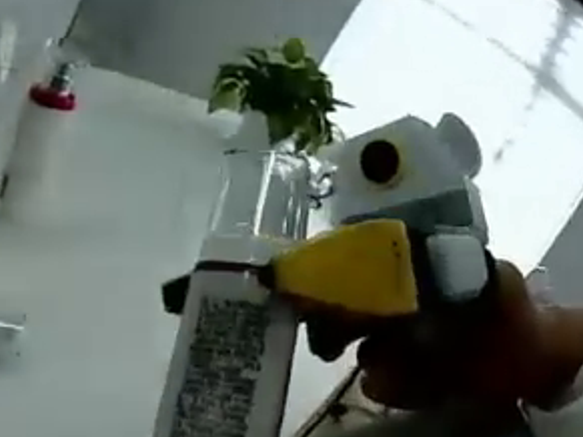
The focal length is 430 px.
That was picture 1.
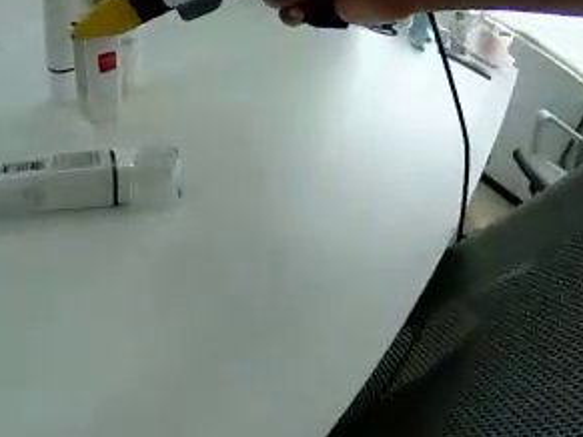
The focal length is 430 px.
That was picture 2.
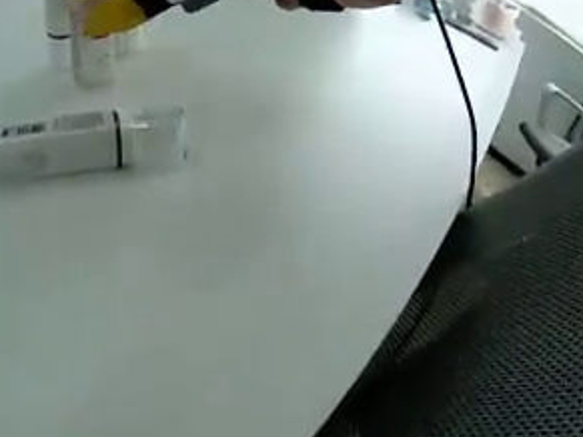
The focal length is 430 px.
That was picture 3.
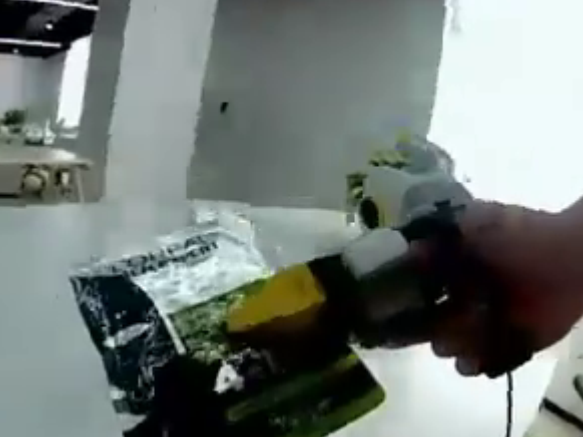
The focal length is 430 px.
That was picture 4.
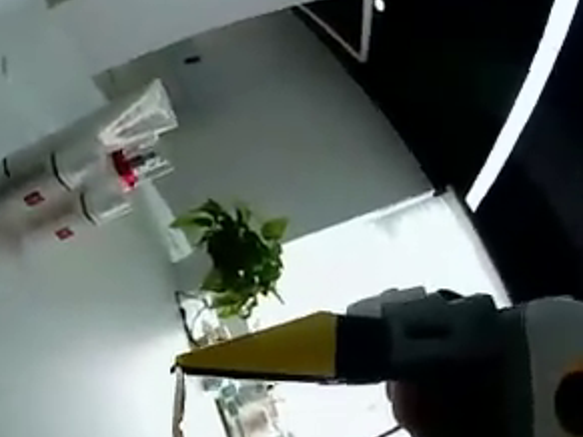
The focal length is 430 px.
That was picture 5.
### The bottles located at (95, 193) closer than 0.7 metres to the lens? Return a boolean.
true

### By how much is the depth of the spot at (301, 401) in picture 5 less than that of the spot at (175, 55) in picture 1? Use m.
0.488 metres

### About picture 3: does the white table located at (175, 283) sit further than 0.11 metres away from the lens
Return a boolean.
true

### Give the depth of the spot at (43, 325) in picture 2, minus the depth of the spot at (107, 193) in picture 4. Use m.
-2.572 metres

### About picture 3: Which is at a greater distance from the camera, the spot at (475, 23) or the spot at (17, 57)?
the spot at (475, 23)

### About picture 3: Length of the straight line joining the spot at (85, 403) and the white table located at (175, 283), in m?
around 0.068 metres

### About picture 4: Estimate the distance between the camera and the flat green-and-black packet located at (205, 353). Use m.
around 0.177 metres

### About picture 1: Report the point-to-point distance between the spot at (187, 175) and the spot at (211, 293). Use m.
around 0.658 metres

